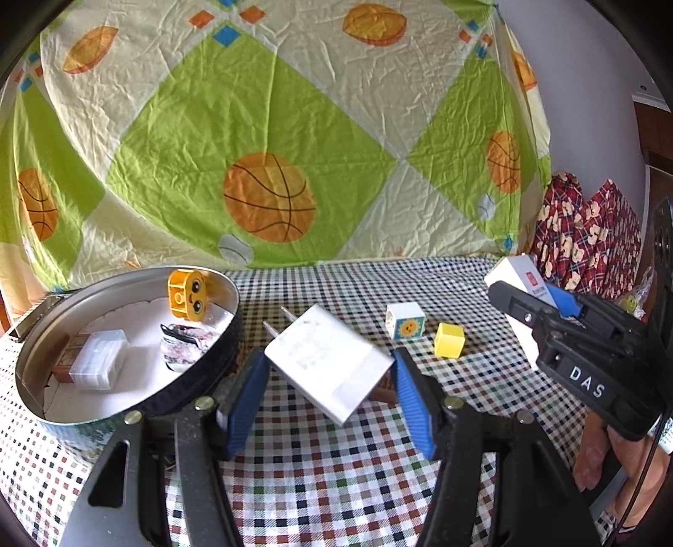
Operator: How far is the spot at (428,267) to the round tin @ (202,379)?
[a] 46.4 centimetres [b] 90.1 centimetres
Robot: [a]
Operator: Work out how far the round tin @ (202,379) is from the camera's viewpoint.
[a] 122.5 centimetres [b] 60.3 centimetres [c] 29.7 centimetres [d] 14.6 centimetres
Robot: [d]
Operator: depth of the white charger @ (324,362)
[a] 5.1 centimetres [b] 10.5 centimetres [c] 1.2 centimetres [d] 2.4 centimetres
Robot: [b]
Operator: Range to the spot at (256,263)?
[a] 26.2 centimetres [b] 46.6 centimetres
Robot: [b]
